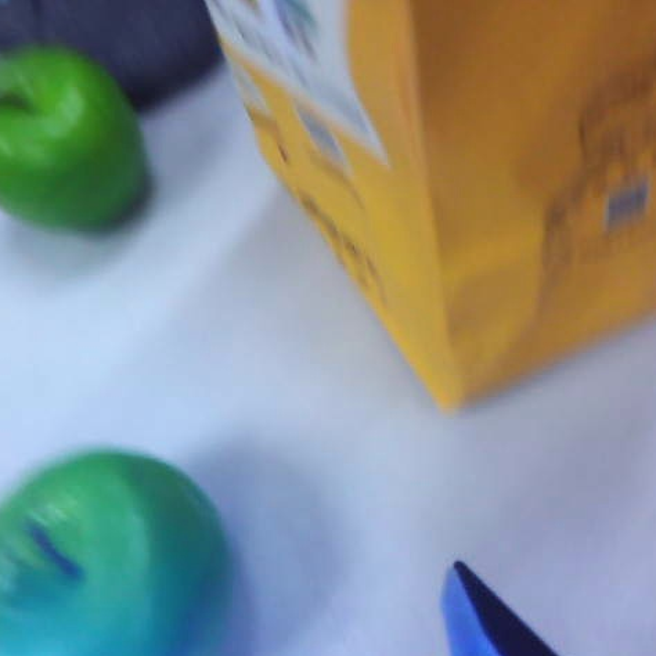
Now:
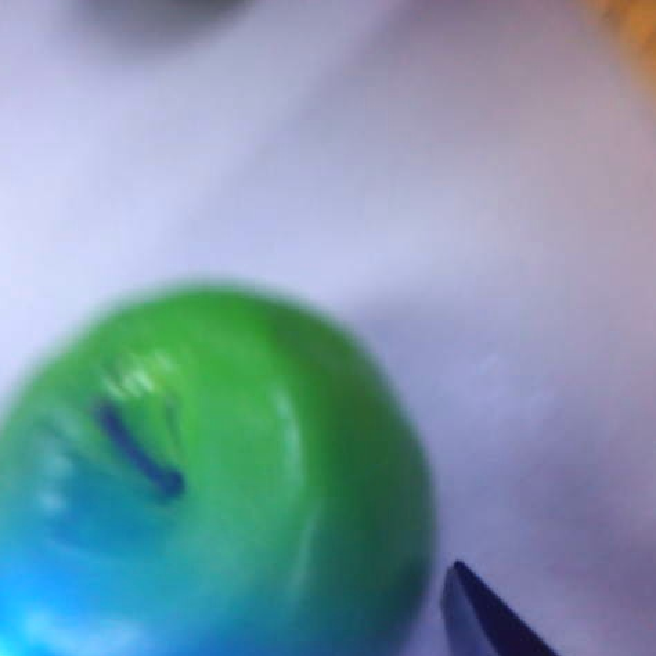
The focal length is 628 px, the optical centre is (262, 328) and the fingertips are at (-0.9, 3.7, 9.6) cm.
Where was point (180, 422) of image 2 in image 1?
[80, 535]
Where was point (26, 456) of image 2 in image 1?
out of view
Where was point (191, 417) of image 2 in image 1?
[85, 531]
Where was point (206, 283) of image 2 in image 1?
[95, 448]
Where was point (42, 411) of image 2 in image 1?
out of view
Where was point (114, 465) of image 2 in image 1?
[41, 563]
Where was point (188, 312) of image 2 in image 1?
[83, 468]
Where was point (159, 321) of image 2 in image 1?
[67, 476]
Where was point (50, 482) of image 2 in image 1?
[3, 577]
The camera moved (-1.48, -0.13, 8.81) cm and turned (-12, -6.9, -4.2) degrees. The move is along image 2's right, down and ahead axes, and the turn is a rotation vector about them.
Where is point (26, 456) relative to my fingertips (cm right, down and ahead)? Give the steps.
Match in image 1: out of view, so can't triangulate
Estimated depth: about 10.5 cm
Right of the camera = (x - centre x) * depth / focal length = (26 - 262) * 10.5 / 628 = -3.9 cm
Down from the camera = (y - centre y) * depth / focal length = (456 - 328) * 10.5 / 628 = 2.1 cm
From the fingertips = (right, down, depth) - fingertips = (-3.9, 2.1, 10.5) - (-0.9, 3.7, 9.6) = (-3.0, -1.6, 0.9) cm
Between the fingers? no
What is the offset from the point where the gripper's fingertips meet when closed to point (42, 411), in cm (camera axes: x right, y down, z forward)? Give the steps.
Match in image 1: out of view, so can't triangulate
Estimated depth: about 10.7 cm
Right of the camera = (x - centre x) * depth / focal length = (42 - 262) * 10.7 / 628 = -3.7 cm
Down from the camera = (y - centre y) * depth / focal length = (411 - 328) * 10.7 / 628 = 1.4 cm
From the fingertips = (right, down, depth) - fingertips = (-3.7, 1.4, 10.7) - (-0.9, 3.7, 9.6) = (-2.8, -2.3, 1.1) cm
Between the fingers? no
